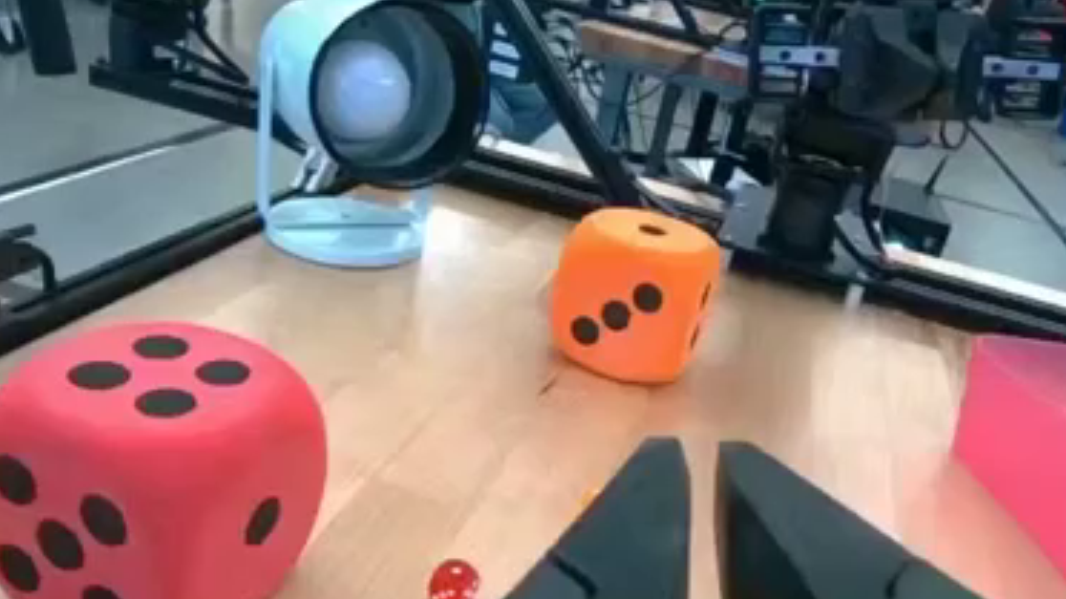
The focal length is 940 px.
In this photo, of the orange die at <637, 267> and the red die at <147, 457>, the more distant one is the orange die.
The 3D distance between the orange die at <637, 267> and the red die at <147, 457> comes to 29 centimetres.
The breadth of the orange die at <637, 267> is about 9 centimetres.
